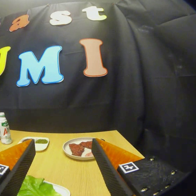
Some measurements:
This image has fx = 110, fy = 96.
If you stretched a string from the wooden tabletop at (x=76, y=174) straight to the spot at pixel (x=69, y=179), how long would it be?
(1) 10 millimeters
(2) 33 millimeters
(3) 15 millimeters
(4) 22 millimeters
2

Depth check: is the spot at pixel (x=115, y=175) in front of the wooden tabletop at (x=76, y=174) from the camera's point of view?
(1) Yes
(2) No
1

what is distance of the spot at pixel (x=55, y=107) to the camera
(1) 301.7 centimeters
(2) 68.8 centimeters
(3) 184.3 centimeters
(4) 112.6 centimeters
2

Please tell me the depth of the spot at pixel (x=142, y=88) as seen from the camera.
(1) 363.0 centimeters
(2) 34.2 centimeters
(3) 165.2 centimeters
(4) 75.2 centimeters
4

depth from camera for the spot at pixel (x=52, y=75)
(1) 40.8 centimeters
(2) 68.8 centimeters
2

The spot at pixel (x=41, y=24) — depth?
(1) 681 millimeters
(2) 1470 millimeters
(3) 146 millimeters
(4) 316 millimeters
1

